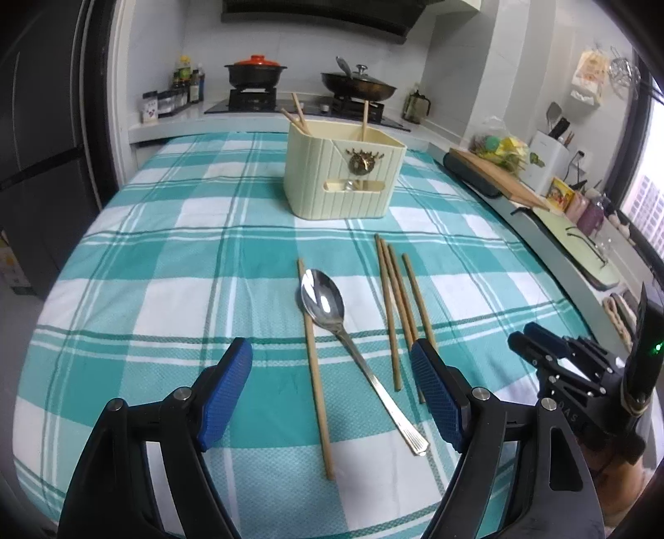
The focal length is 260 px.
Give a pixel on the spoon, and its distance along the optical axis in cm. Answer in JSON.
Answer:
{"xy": [332, 319], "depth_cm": 23.6}

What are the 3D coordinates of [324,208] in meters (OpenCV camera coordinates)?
(-0.008, -0.094, 0.358)

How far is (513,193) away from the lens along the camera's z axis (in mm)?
477

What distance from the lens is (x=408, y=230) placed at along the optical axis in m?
0.394

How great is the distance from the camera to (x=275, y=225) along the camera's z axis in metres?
0.343

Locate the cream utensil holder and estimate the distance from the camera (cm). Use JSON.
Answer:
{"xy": [345, 174], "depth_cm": 32.8}

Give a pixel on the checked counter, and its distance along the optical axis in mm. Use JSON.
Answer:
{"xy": [145, 257], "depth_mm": 258}

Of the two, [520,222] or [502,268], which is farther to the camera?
[520,222]

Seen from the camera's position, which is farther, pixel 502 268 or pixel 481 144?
pixel 481 144

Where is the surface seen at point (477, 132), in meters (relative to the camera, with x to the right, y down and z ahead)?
(0.625, -0.605, 0.835)

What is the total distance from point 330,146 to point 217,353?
0.865ft

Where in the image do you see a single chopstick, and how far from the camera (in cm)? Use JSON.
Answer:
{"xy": [316, 373], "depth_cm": 19.9}

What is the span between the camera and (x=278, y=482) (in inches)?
5.19

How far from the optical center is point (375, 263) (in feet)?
1.049

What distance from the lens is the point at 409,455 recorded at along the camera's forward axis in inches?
6.18

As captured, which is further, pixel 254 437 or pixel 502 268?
pixel 502 268

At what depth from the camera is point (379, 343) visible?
0.233 metres

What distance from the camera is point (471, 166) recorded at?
0.599m

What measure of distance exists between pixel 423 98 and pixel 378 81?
38.5cm

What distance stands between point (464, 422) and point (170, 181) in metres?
0.532

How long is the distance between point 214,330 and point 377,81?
1031 mm
